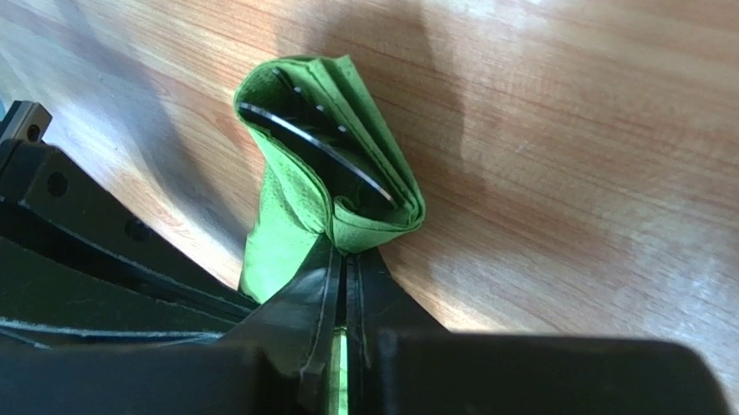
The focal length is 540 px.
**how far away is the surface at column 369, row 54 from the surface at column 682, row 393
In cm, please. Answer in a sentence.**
It's about 7.8 centimetres.

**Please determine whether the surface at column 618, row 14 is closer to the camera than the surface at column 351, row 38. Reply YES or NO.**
YES

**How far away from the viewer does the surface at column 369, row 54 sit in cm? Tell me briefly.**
Somewhere near 9.8 centimetres.

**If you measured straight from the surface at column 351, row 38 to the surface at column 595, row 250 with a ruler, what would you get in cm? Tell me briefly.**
Roughly 5.8 centimetres in a straight line.

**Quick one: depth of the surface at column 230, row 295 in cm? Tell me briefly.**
Depth: 20.4 centimetres.

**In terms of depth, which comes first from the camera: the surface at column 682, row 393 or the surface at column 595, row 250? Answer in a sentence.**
It's the surface at column 682, row 393.

